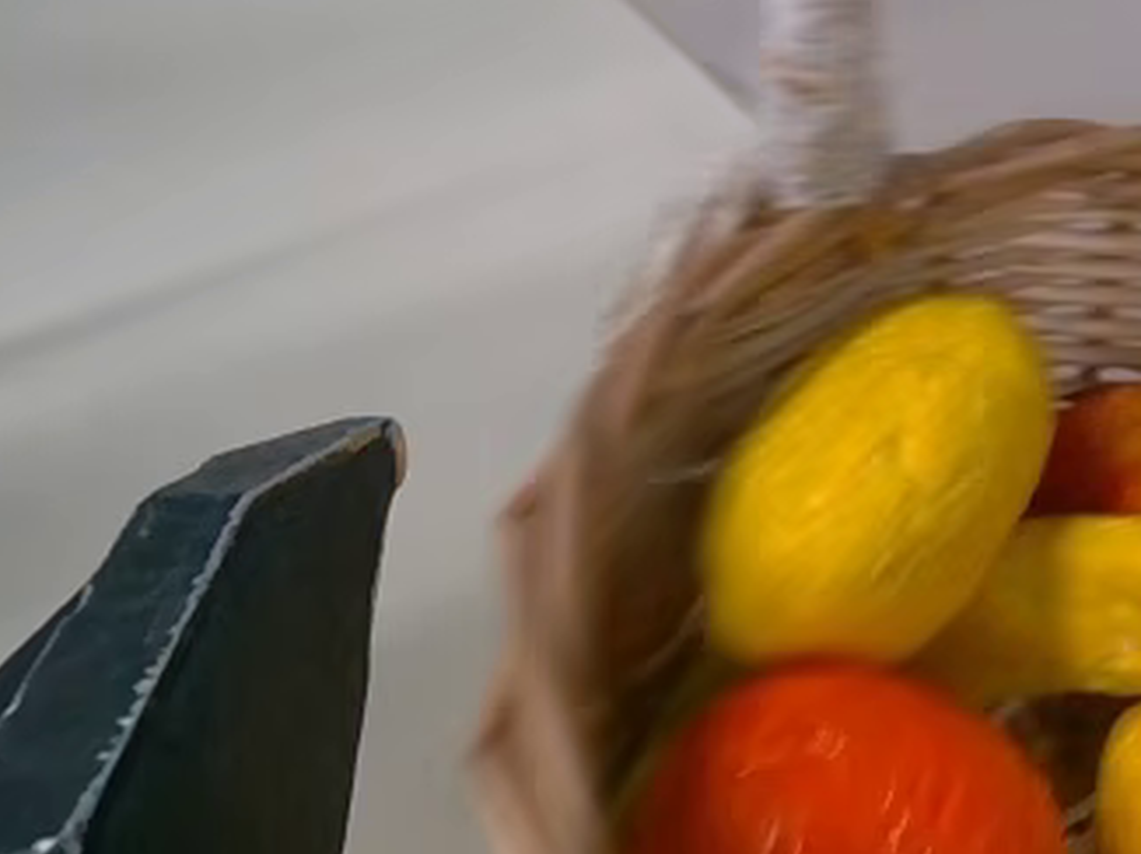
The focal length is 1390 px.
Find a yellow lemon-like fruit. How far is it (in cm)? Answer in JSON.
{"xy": [873, 470], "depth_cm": 20.8}
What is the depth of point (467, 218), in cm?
36.4
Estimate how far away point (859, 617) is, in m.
0.206
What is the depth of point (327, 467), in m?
0.087
